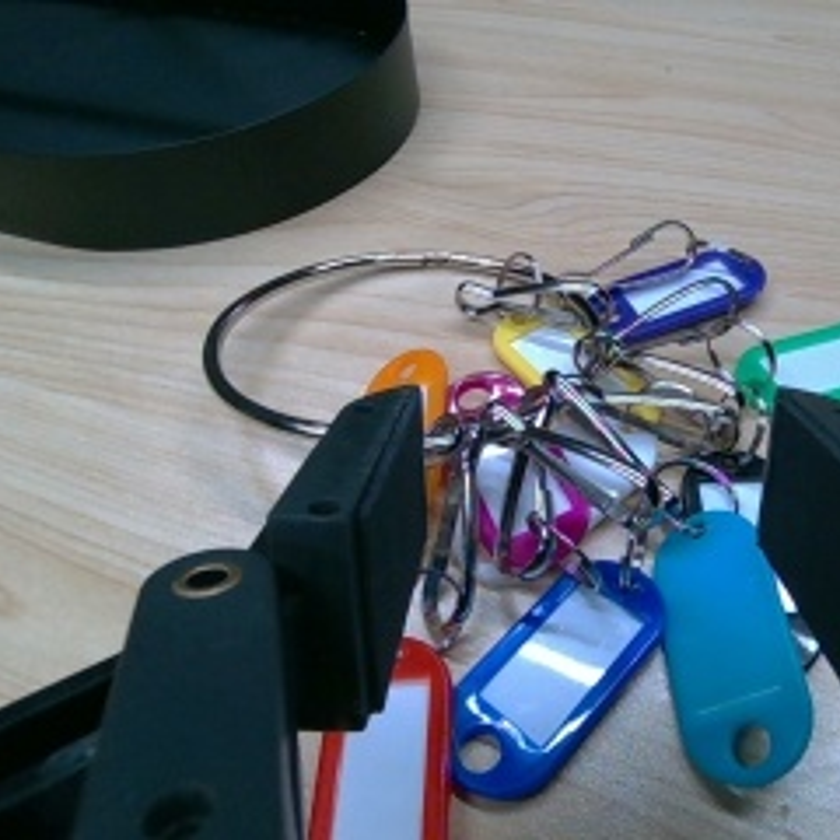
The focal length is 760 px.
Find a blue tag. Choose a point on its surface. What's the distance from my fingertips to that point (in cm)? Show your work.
Where the fingertips would meet: pixel (594, 464), depth ≈ 11.2 cm
Blue tag: pixel (743, 708), depth ≈ 11.9 cm
Forward = object depth − fingertip depth = 11.9 − 11.2 = 0.7 cm
Right of the fingertips ≈ 2.4 cm
Down from the fingertips ≈ 3.9 cm
Total distance = √(forward² + right² + down²) = √(0.7² + 2.4² + 3.9²) = 4.6 cm
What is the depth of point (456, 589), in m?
0.14
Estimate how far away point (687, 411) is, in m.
0.16
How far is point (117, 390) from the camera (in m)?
0.18
